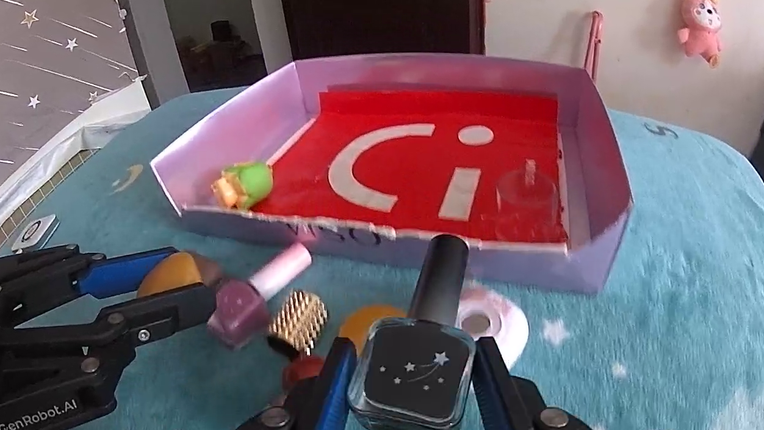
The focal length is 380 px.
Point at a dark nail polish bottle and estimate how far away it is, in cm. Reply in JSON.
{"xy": [409, 386], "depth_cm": 9.5}
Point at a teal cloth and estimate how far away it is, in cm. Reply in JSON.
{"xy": [704, 339], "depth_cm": 16.2}
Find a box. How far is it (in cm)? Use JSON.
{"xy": [253, 127], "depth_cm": 32.9}
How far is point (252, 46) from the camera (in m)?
3.32
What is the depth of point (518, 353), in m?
0.16
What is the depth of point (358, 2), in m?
0.96
